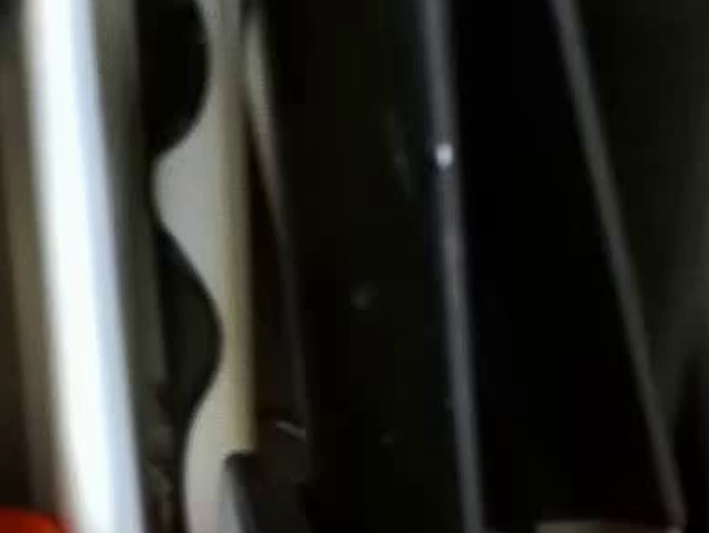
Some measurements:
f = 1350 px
Comparing how far the spot at pixel 11,144 and the spot at pixel 383,135 are from the camera, the farther is the spot at pixel 11,144.
The spot at pixel 599,23 appears at a camera distance of 159mm.
Of the pair the spot at pixel 673,366 and the spot at pixel 352,273, the one farther out is the spot at pixel 673,366.
From the lens, the spot at pixel 17,177 is about 192mm away.
Looking through the camera, the spot at pixel 30,316 is about 200mm away.
Going straight from the spot at pixel 673,366 to the spot at pixel 30,316 covers 89mm.
The spot at pixel 17,177 lies at a distance from the spot at pixel 383,135 of about 88mm.
